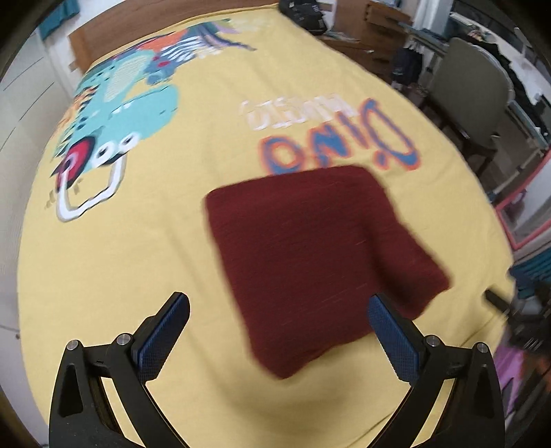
Question: Give me the range from the camera to the dark red knitted garment at (317,252). Round it.
Answer: 23 cm

Question: Given 54 cm, is the point at (193,280) nearer the camera than that? Write 1 for yes and 0 for no.
Answer: 1

Question: The yellow dinosaur-print bedspread at (154,240) — depth? Round it.
Answer: 28 cm

Question: which one closer to camera, the point at (96,255) or the point at (398,85)?
Answer: the point at (96,255)

